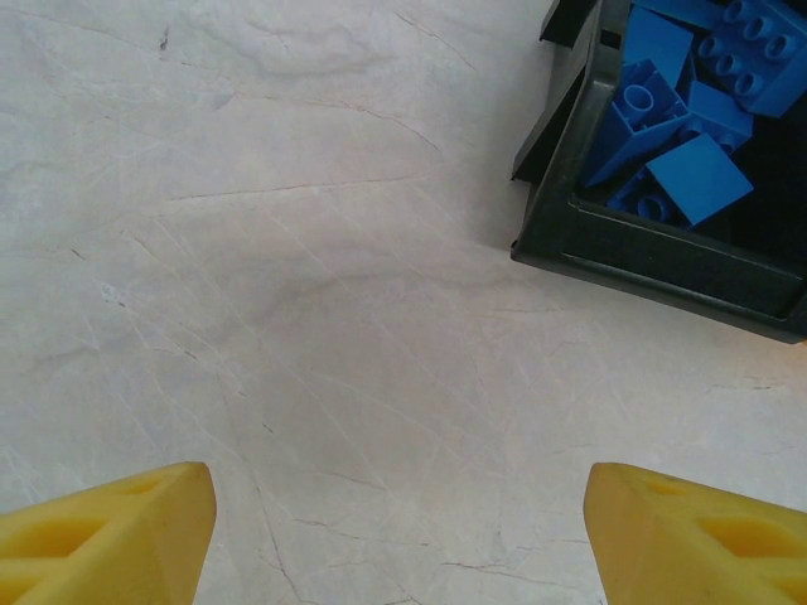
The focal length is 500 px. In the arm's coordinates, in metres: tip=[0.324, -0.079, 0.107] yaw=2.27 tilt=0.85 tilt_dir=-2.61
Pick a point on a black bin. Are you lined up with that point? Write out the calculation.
Black bin: at (735, 270)
Where the gripper would land, going straight down: (352, 497)
Offset right in the picture ≈ 0.132 m
Offset up in the picture ≈ 0.075 m
Picture right, in the arm's axes = (cos(yaw), sin(yaw)) = (cos(2.27), sin(2.27)) = (-0.644, 0.765)
Picture up, in the arm's axes = (-sin(yaw), cos(yaw)) = (-0.765, -0.644)
Move = offset right × picture right + offset up × picture up = 0.132 × (-0.644, 0.765) + 0.075 × (-0.765, -0.644) = (-0.142, 0.053) m
New position = tip + move = (0.324, -0.079) + (-0.142, 0.053) = (0.182, -0.026) m
Distance to move = √((-0.142)² + 0.053²) = 0.152 m
Lined up (within 0.02 m)? 0.152 ≥ 0.02, so no
